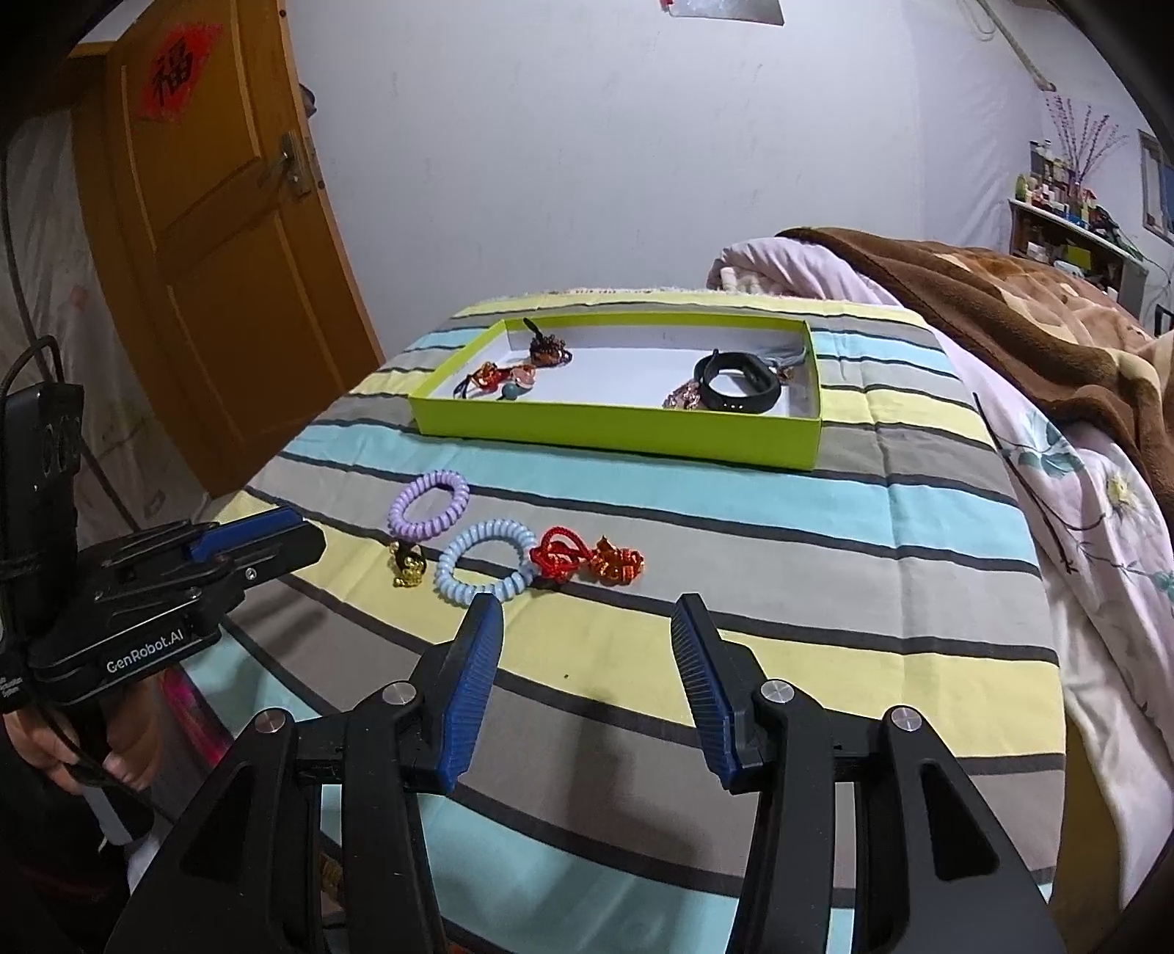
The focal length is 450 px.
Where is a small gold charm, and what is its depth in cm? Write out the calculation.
Location: (409, 561)
Edge pixels: (405, 541), (411, 587)
Size in the image = √((411 - 405)² + (587 - 541)²) = 46 px
Physical size ≈ 2.4 cm
Depth = focal length × physical size / size in the image = 450 × 2.4 / 46 = 23.5 cm
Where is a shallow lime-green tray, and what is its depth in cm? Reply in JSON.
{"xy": [706, 435], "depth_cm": 23.9}
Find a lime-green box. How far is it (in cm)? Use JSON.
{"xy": [556, 415], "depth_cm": 26.8}
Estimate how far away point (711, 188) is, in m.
1.135
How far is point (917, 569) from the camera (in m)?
0.167
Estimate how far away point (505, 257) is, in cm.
125.2
